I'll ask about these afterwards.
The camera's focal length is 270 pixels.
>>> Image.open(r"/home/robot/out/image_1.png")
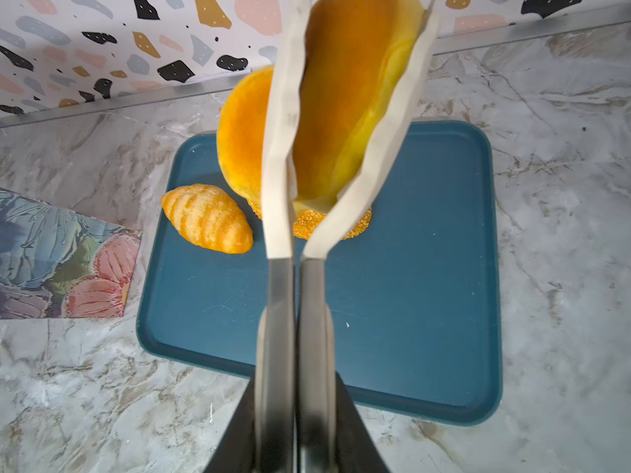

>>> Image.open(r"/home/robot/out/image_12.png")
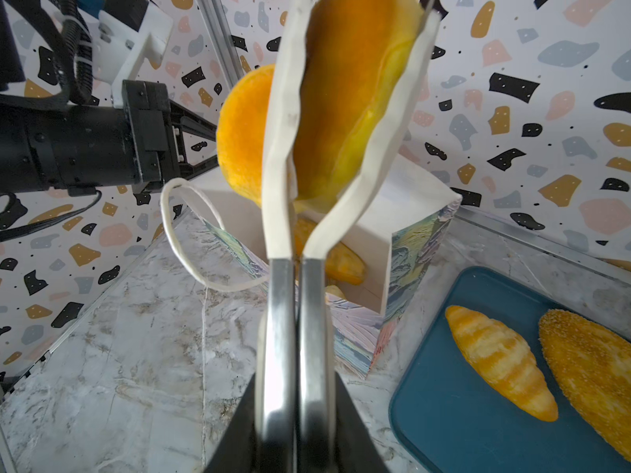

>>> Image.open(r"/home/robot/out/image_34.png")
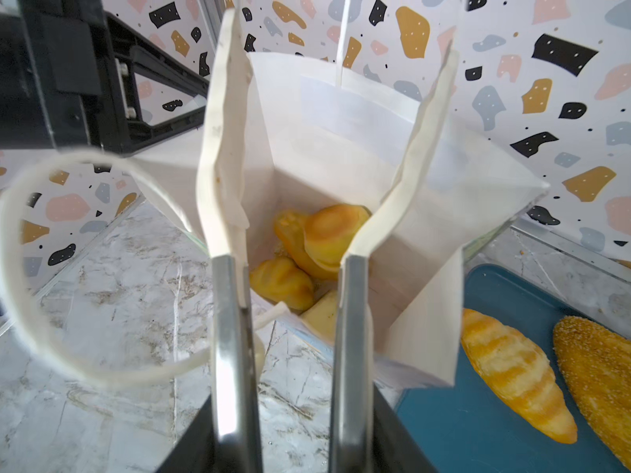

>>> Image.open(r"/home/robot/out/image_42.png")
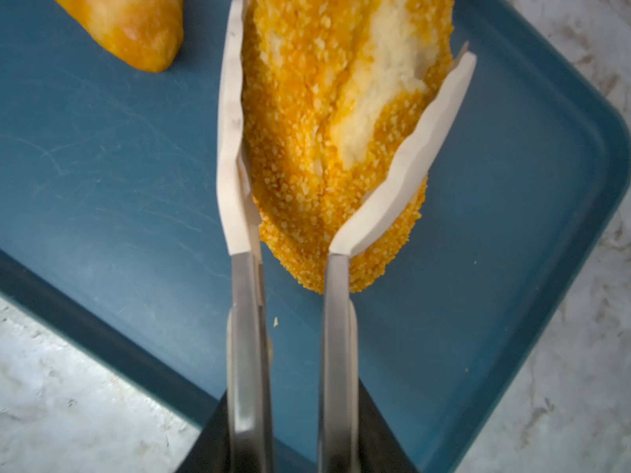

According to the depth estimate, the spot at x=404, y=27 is 9 centimetres from the camera.
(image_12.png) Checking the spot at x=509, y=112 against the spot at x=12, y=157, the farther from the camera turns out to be the spot at x=509, y=112.
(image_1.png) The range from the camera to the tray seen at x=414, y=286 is 27 centimetres.
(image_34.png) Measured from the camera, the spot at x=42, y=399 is 33 centimetres away.
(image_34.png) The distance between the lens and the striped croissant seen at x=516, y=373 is 30 centimetres.
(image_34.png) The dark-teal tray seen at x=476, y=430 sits 31 centimetres from the camera.
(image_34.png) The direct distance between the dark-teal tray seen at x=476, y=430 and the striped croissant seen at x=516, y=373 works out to 8 centimetres.
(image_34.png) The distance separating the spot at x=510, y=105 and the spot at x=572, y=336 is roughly 27 centimetres.
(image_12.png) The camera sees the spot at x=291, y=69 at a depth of 8 centimetres.
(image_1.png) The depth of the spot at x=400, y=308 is 26 centimetres.
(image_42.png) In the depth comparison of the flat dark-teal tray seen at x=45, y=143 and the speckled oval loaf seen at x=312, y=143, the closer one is the speckled oval loaf.
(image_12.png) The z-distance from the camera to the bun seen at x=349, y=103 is 9 centimetres.
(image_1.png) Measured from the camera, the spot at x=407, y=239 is 28 centimetres away.
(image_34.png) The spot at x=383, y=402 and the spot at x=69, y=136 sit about 16 centimetres from each other.
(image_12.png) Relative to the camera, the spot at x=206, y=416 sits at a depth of 38 centimetres.
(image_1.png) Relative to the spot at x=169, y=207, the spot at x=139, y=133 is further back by 10 centimetres.
